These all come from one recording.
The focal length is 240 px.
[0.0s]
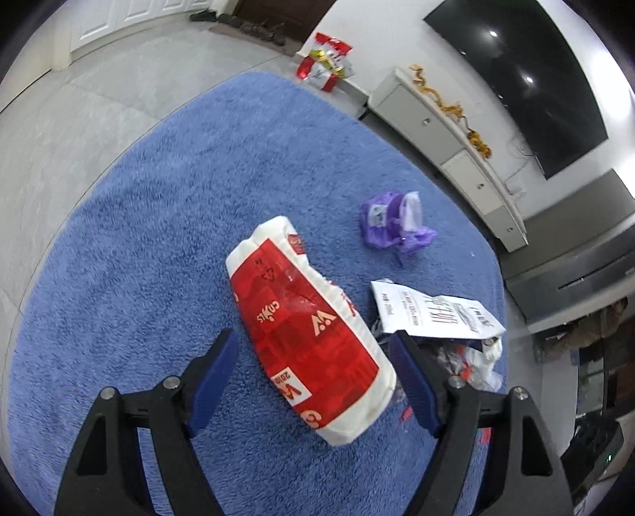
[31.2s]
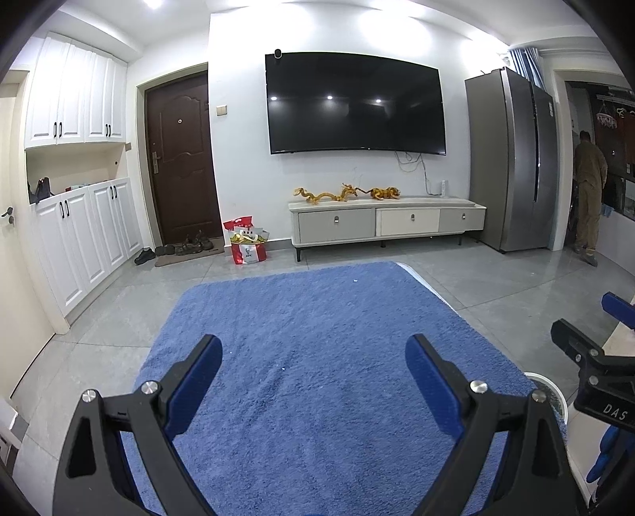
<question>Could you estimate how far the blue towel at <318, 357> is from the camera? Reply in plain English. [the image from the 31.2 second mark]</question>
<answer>35.0 centimeters from the camera.</answer>
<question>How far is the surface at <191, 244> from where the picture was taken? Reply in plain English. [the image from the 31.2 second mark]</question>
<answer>Roughly 223.6 centimeters from the viewpoint.</answer>
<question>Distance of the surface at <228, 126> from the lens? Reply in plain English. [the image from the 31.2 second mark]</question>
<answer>Roughly 164.3 centimeters.</answer>
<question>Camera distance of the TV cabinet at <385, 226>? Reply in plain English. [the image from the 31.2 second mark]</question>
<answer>The camera is 184.6 centimeters from the TV cabinet at <385, 226>.</answer>
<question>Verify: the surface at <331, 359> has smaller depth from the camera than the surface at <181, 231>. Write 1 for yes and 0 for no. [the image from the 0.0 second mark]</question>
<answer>1</answer>
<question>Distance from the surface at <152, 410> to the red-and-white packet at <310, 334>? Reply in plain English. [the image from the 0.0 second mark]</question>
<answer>Best guess: 8.5 centimeters.</answer>
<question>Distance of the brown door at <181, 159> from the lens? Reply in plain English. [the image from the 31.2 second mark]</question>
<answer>221.7 centimeters or so.</answer>
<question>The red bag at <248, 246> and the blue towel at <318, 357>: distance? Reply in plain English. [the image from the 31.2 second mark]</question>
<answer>That's roughly 161.7 centimeters.</answer>
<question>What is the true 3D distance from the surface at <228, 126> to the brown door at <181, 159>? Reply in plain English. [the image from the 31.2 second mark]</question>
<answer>Straight line: 97.5 centimeters.</answer>
